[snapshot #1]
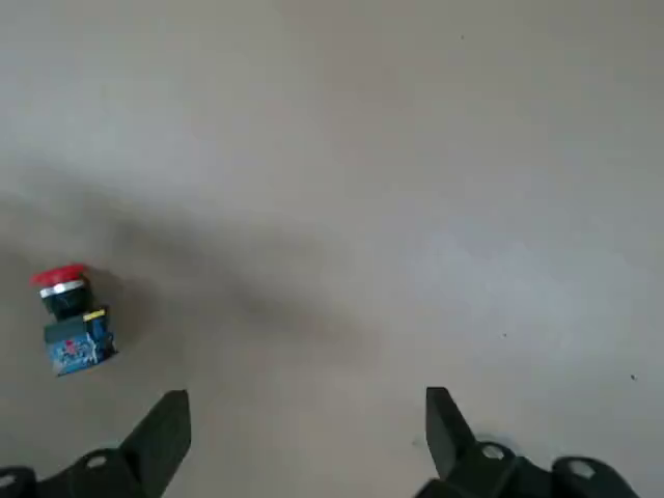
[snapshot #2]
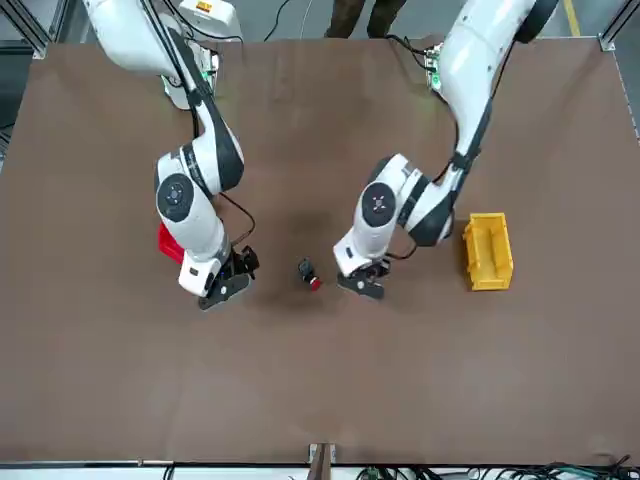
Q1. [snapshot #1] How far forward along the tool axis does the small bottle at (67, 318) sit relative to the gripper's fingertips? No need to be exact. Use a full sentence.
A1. The fingertips would draw even with the small bottle at (67, 318) after a forward move of 14cm.

